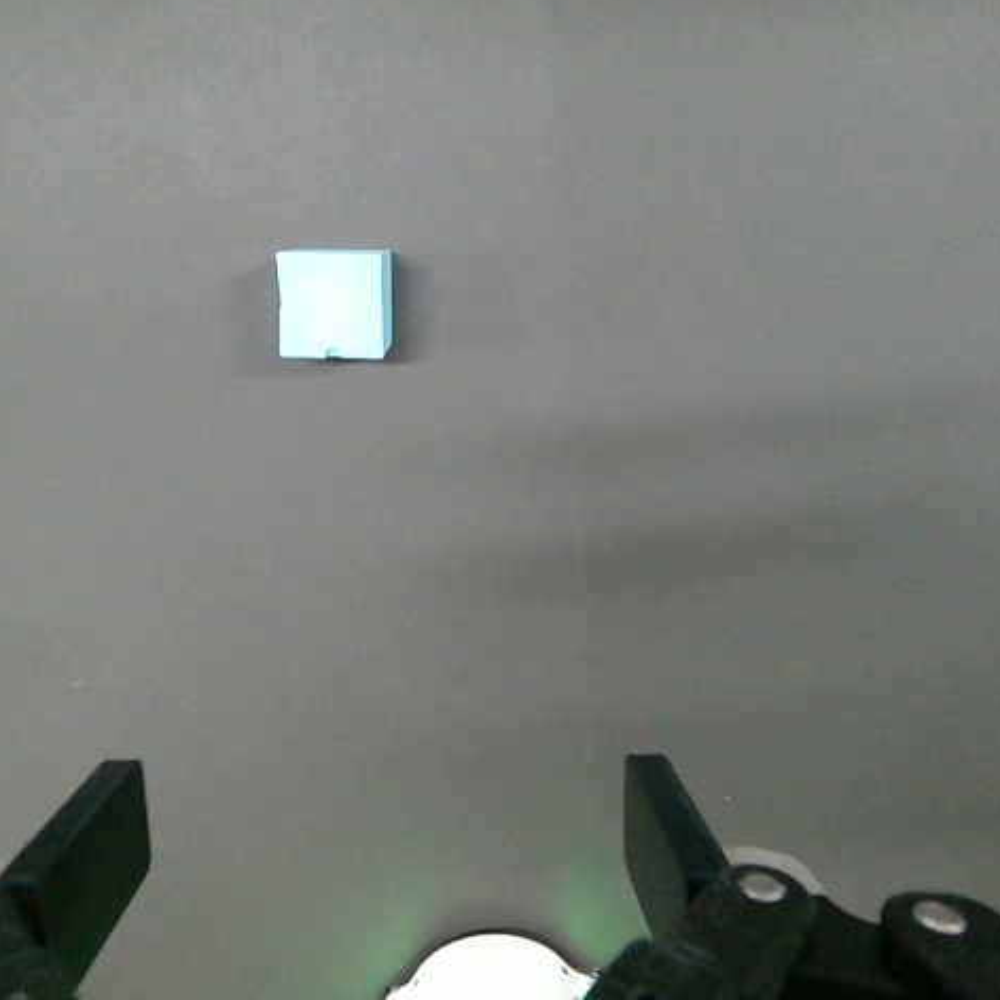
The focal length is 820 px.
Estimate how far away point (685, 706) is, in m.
0.611
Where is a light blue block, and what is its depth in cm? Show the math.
Position in the image: (333, 291)
Edges: (280, 305), (390, 305)
Apparent size = 390 - 280 = 110 px
True size: about 6.4 cm
Depth = focal length * true size / apparent size = 820 * 6.4 / 110 = 47.7 cm
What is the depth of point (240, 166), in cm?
50.7
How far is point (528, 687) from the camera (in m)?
0.608
